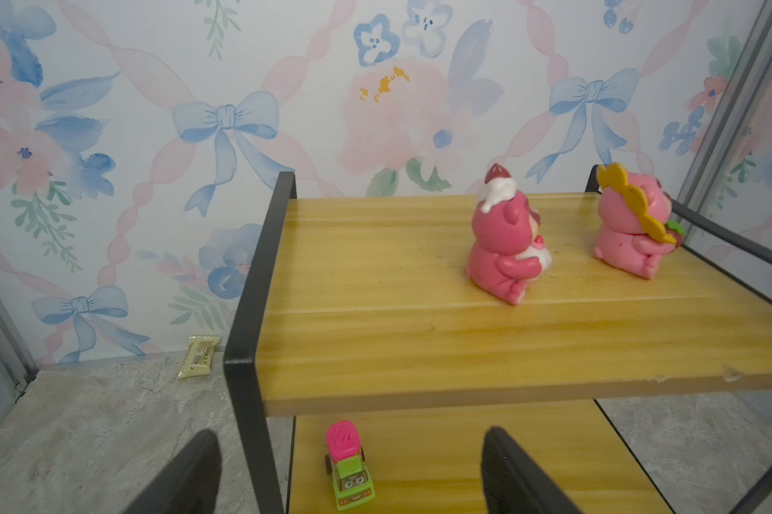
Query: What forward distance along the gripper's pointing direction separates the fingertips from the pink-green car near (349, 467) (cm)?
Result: Only counting the approach direction, the pink-green car near (349, 467) is forward of the fingertip plane by 11.0 cm.
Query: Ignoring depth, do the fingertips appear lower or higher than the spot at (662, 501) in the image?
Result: The fingertips are higher in the image.
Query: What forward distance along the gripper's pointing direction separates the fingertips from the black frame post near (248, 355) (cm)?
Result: Only counting the approach direction, the black frame post near (248, 355) is forward of the fingertip plane by 4.8 cm.
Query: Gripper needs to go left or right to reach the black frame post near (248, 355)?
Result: To grasp the black frame post near (248, 355), the jaws have to slide left.
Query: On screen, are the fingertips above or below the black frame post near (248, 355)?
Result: In the shot, the fingertips are below the black frame post near (248, 355).
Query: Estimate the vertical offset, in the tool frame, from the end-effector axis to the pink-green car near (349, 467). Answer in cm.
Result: For the arm to point straight at the pink-green car near (349, 467), its up/down shift in gripper coordinates is 17.8 cm down.
